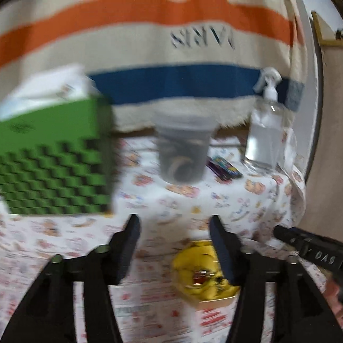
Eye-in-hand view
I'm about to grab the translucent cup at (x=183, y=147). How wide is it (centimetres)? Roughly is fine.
about 8 cm
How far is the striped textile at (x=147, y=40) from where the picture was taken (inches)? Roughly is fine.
about 7 in
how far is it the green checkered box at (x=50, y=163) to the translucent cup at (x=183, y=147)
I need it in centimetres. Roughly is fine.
about 17 cm
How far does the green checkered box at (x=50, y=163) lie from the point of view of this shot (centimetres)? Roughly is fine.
about 14 cm
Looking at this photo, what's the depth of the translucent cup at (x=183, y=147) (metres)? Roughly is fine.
about 0.22 m
